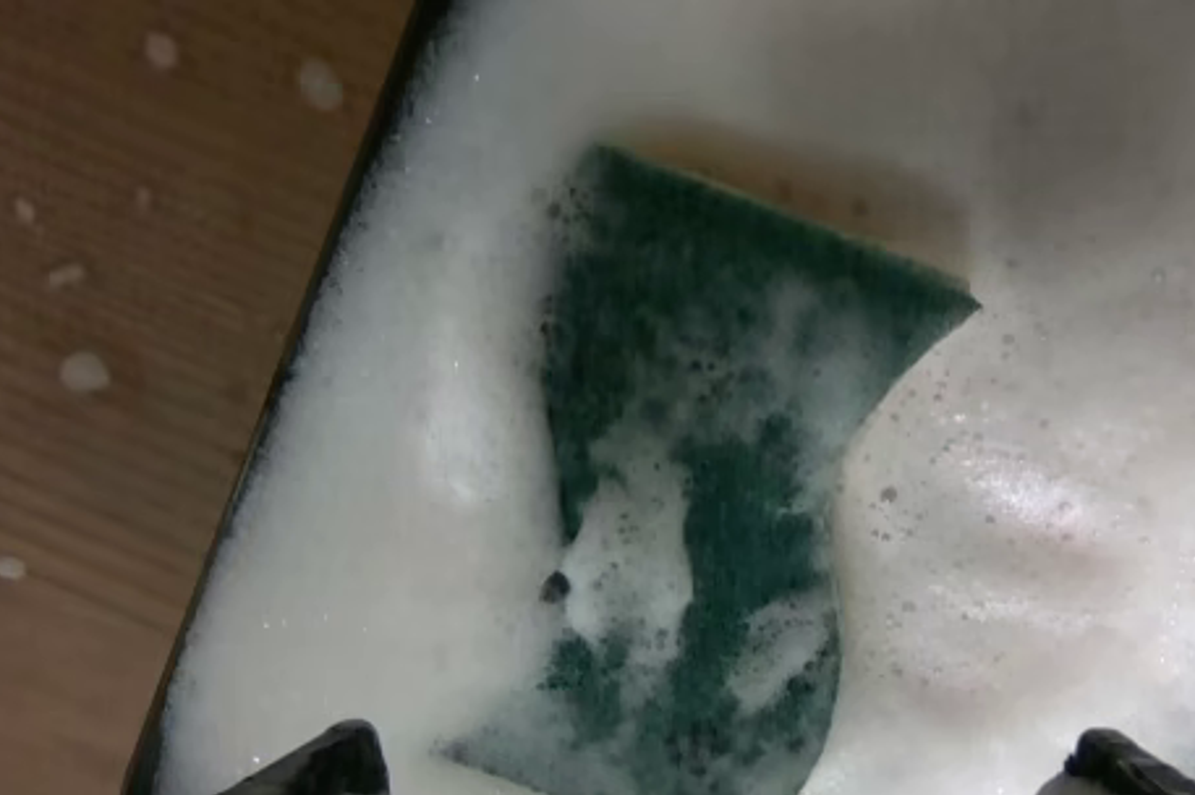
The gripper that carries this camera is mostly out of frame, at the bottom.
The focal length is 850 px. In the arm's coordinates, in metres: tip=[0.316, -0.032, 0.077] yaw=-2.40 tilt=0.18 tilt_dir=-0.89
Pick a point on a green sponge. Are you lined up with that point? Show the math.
Green sponge: at (707, 498)
Where the gripper would land: (717, 562)
Error right in the picture ≈ -0.002 m
Error up in the picture ≈ 0.013 m
Picture right, in the arm's axes = (cos(yaw), sin(yaw)) = (cos(-2.40), sin(-2.40)) = (-0.737, -0.675)
Picture up, in the arm's axes = (-sin(yaw), cos(yaw)) = (0.675, -0.737)
Move = error right × picture right + error up × picture up = -0.002 × (-0.737, -0.675) + 0.013 × (0.675, -0.737) = (0.010, -0.008) m
Goal = tip + move = (0.316, -0.032) + (0.010, -0.008) = (0.326, -0.040) m
Distance to move = √(0.010² + (-0.008)²) = 0.013 m
Lined up (within 0.02 m)? 0.013 < 0.02, so yes
